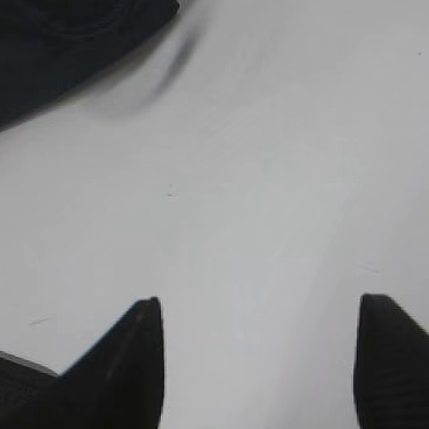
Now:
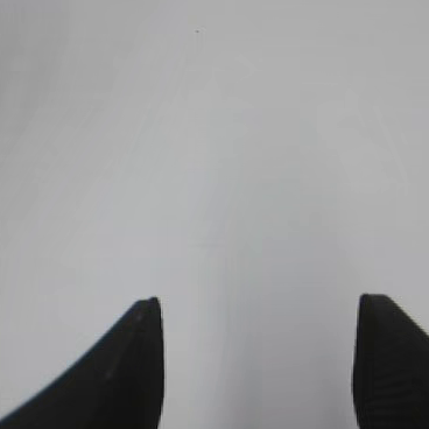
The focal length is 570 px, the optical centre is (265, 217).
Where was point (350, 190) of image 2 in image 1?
out of view
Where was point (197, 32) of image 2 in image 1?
[419, 52]
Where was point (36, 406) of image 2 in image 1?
on the gripper
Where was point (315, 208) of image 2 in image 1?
out of view
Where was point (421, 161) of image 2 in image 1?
out of view
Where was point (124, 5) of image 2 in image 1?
[355, 11]
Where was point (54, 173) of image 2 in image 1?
[248, 152]
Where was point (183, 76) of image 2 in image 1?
[393, 92]
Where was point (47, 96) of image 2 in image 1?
[261, 80]
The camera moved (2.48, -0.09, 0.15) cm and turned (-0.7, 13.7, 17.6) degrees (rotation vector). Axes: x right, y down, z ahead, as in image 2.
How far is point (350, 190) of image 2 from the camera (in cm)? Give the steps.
In image 1: out of view, so can't triangulate
Depth by eye ≈ 42.0 cm
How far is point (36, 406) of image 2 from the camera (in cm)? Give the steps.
In image 1: it moves with the camera, so can't triangulate
Depth by eye ≈ 7.9 cm
